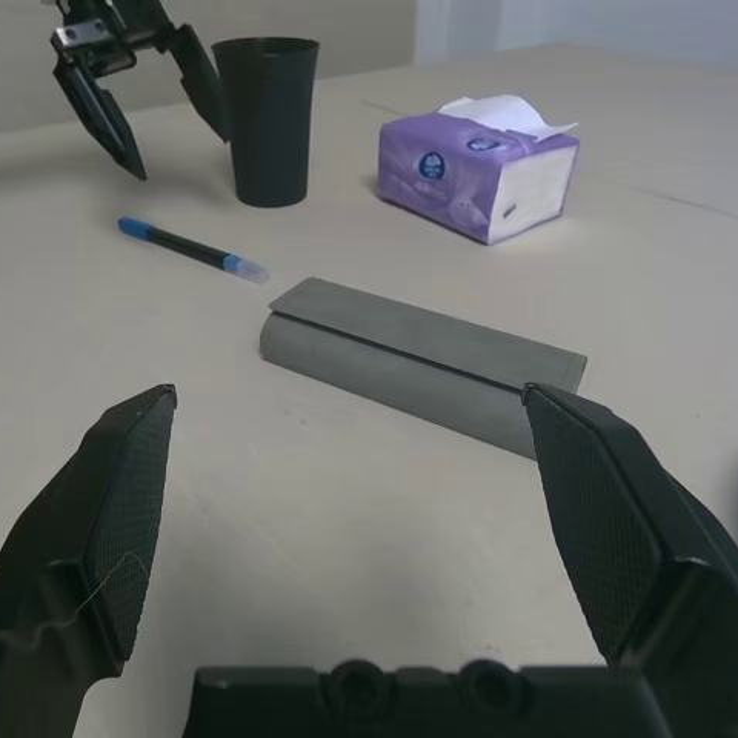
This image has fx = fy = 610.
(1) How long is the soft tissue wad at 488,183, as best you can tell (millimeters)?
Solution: Approximately 150 millimeters.
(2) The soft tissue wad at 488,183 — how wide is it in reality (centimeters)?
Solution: Something like 7.9 centimeters.
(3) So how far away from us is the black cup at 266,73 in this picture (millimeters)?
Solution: That's 437 millimeters.
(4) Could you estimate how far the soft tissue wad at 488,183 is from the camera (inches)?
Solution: Maybe 16.8 inches.
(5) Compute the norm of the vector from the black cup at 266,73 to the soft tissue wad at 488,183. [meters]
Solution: About 0.178 meters apart.
